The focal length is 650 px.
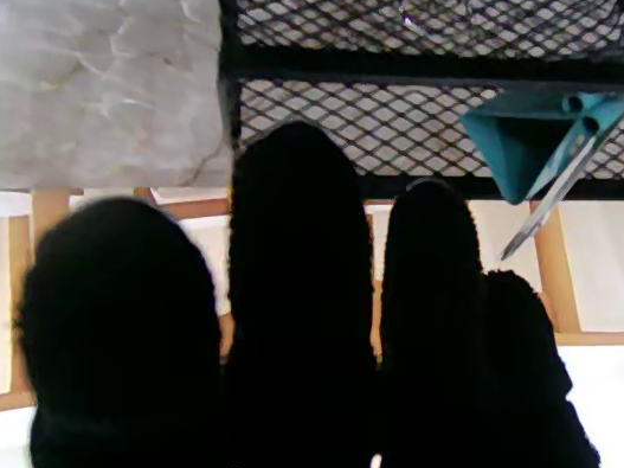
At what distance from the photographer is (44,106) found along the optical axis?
29.3 centimetres

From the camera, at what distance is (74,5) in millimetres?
233

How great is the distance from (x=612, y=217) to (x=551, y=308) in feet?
0.287

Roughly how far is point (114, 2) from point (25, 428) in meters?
0.188

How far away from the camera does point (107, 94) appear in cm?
28.5

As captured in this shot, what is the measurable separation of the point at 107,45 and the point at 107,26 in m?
0.011

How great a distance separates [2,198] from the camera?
37.2 centimetres

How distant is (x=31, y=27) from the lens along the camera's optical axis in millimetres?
245

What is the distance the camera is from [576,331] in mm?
327

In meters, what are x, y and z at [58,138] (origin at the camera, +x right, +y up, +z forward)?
(-0.108, 0.043, 0.320)

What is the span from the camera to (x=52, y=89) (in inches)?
11.09

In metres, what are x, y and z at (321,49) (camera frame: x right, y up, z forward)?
(0.002, 0.028, 0.102)

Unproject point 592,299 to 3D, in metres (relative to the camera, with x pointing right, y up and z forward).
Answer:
(0.157, -0.037, 0.339)

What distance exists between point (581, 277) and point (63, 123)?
0.269 m

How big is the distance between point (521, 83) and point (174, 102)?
0.698 ft

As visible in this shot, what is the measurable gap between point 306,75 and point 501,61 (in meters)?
0.032

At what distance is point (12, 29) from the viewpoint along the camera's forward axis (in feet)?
0.809

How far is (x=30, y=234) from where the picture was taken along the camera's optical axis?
1.210 ft
